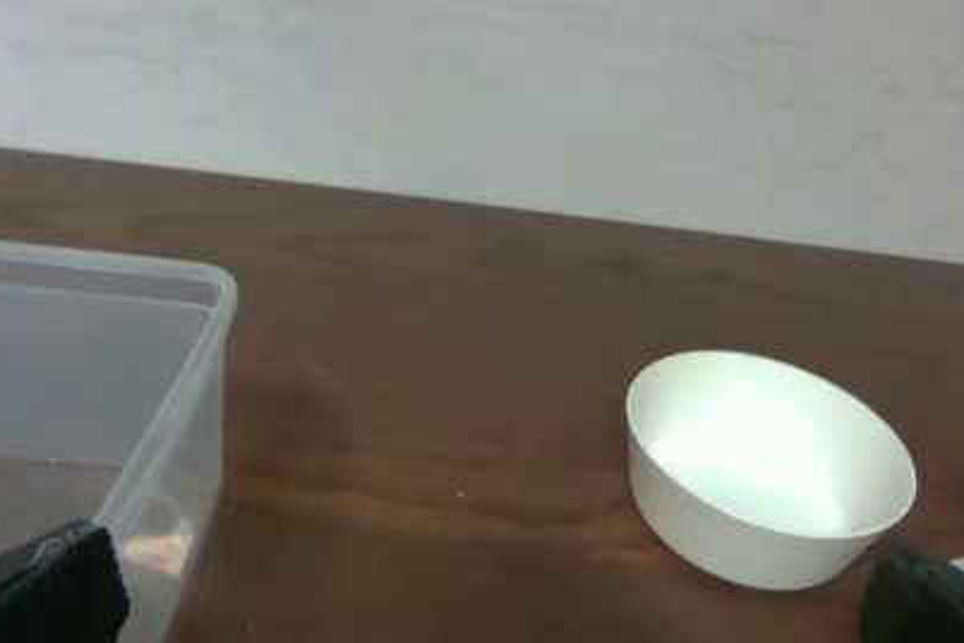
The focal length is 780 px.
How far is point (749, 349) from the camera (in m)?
0.472
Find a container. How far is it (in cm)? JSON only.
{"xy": [770, 466], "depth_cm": 37.1}
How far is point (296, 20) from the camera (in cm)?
54.4
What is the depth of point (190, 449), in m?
0.251
